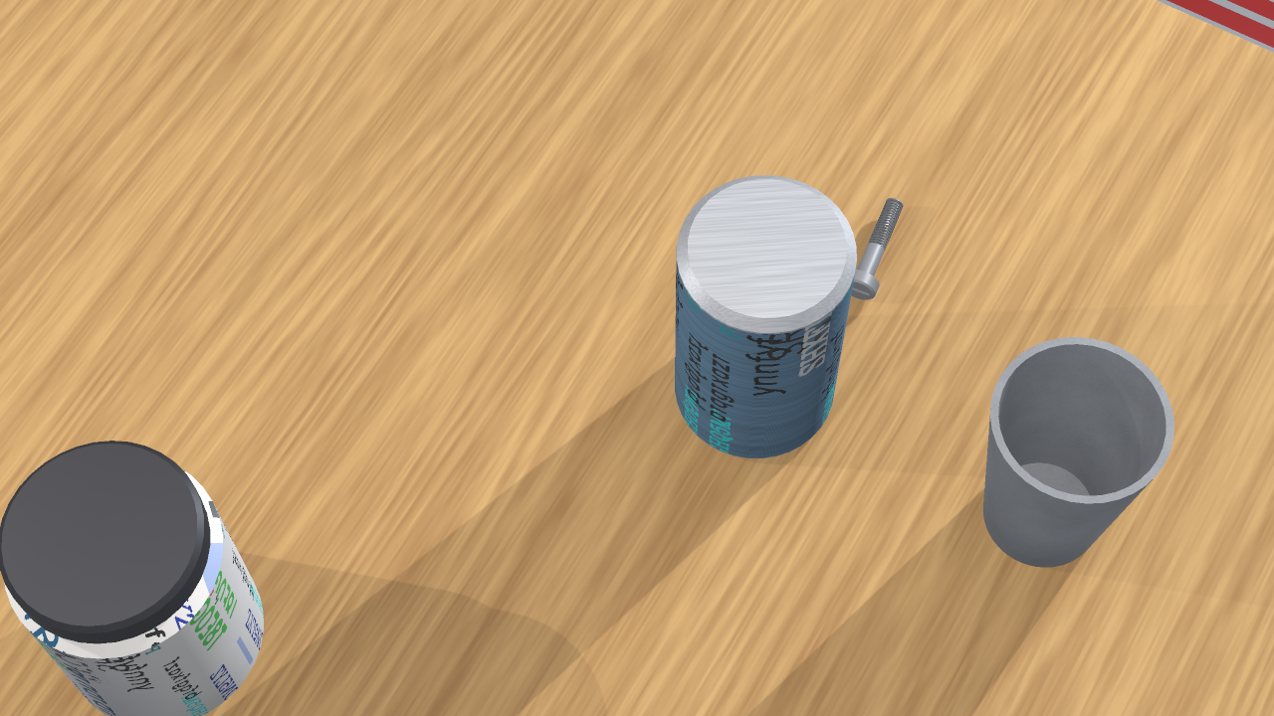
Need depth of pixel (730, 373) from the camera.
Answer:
78.9 centimeters
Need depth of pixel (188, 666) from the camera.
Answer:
76.4 centimeters
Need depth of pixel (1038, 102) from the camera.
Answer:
93.4 centimeters
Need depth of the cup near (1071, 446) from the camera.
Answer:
83.7 centimeters
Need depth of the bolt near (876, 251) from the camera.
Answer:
88.9 centimeters
